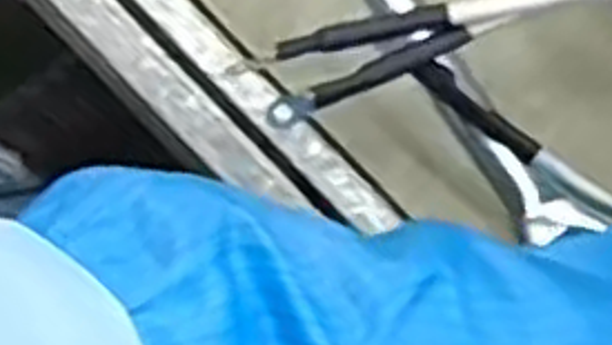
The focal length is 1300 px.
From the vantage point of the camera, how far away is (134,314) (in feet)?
0.942

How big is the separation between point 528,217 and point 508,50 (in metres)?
0.067

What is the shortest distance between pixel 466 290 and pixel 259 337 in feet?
0.187

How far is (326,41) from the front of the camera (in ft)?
1.444

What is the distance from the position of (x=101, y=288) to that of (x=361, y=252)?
0.227 feet

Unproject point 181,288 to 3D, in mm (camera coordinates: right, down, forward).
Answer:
(-28, 26, 292)

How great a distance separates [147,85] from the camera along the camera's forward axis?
0.495 metres

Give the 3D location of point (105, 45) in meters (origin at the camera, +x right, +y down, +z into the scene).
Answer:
(-0.078, -0.049, 0.500)

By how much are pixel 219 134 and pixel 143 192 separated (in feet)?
0.628

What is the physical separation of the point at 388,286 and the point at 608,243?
0.136 metres

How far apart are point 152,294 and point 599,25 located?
0.908 feet

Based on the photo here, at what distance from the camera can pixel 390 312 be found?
31.3 centimetres

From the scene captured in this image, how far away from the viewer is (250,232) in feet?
1.008

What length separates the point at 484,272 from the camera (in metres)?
0.340

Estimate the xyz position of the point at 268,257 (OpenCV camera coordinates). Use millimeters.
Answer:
(-9, 20, 308)

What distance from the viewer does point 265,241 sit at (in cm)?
30.8

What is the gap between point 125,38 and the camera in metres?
0.504

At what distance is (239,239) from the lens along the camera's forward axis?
306mm
